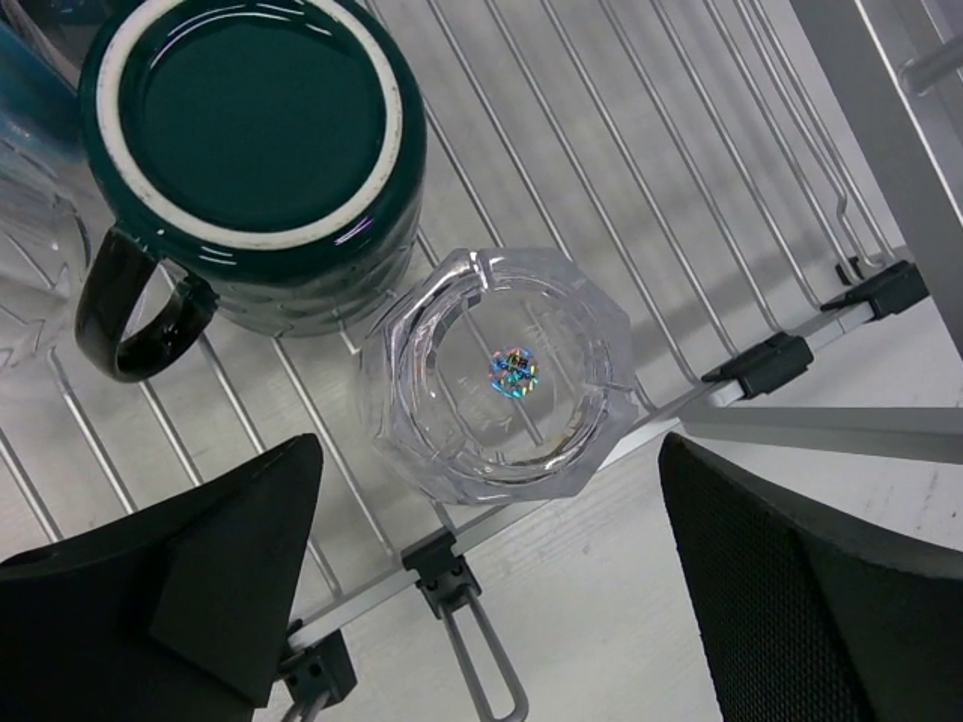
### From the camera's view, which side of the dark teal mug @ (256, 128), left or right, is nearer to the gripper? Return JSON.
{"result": "right"}

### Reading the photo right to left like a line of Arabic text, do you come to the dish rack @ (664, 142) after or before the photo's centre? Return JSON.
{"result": "before"}

